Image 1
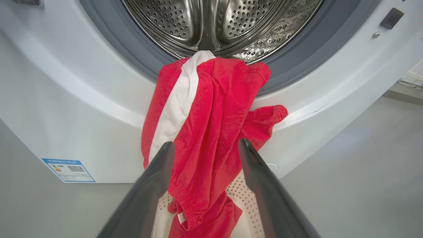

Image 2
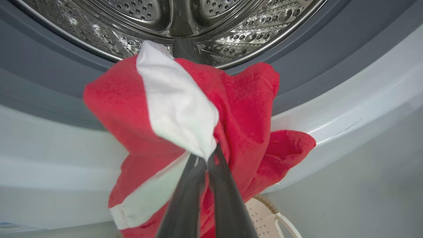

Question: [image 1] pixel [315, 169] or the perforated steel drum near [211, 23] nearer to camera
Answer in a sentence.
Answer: Of pixel [315, 169] and the perforated steel drum near [211, 23], the one in front from the camera's view is the perforated steel drum near [211, 23].

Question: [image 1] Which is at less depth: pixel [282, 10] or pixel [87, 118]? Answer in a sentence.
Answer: Of pixel [87, 118] and pixel [282, 10], the one nearer the lens is pixel [87, 118].

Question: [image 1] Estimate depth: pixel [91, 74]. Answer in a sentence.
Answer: The distance from the camera to pixel [91, 74] is 192 mm.

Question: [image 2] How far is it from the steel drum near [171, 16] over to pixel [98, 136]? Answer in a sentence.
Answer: The distance of the steel drum near [171, 16] from pixel [98, 136] is about 356 mm.

